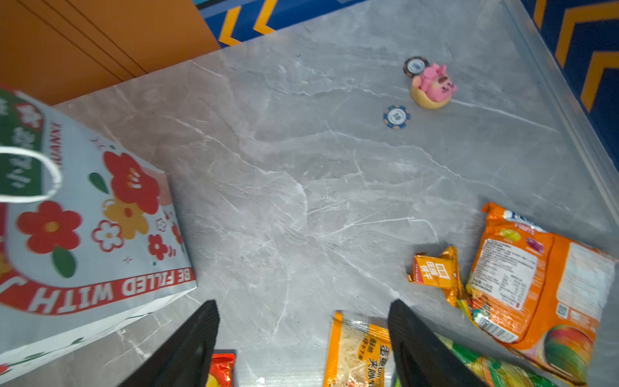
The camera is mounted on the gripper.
Prompt: Estimate how far from the lens the orange packet at <358, 348> is. Measure in cm. Format: JSON
Response: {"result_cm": 27.2}

Prompt: Estimate how far from the lens the spot at pixel <151, 372> is. Measure in cm. Format: JSON
Response: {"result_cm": 6.0}

Prompt: Estimate how far from the lens the spot at pixel <71, 327> is. Measure in cm. Format: JSON
Response: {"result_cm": 18.2}

Prompt: Estimate how far from the lens the spot at pixel <427, 249> is. Measure in cm. Format: JSON
Response: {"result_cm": 29.9}

Prompt: Estimate how far from the lens the spot at pixel <445, 248> is. Measure in cm. Format: JSON
Response: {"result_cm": 29.6}

Prompt: Estimate how far from the lens the spot at pixel <560, 183> is. Measure in cm. Format: JSON
Response: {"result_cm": 28.7}

Prompt: please estimate depth for the spot at pixel <286, 23>
Measure in cm. Format: JSON
Response: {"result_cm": 46.8}

